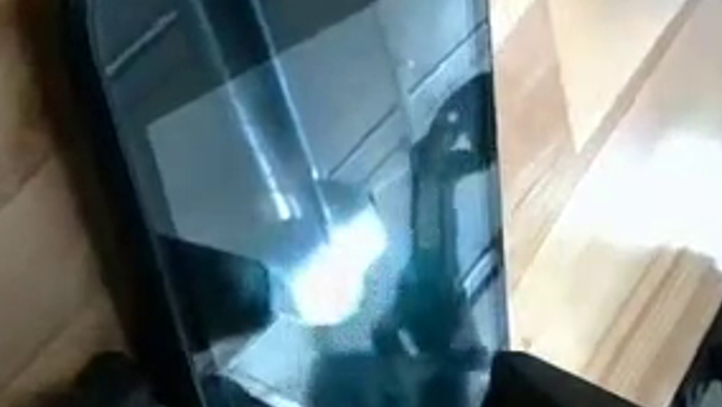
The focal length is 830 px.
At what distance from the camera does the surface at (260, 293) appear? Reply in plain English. Somewhere near 10.3 cm.
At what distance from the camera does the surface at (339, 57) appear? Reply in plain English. Somewhere near 10.6 cm.
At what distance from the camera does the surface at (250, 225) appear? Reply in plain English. Somewhere near 9.8 cm.
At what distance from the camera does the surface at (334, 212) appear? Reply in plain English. Somewhere near 11.1 cm.
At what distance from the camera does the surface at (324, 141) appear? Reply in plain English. Somewhere near 10.6 cm.
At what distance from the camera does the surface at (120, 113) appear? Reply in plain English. Somewhere near 8.2 cm.
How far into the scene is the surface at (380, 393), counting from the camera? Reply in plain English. Approximately 12.7 cm.
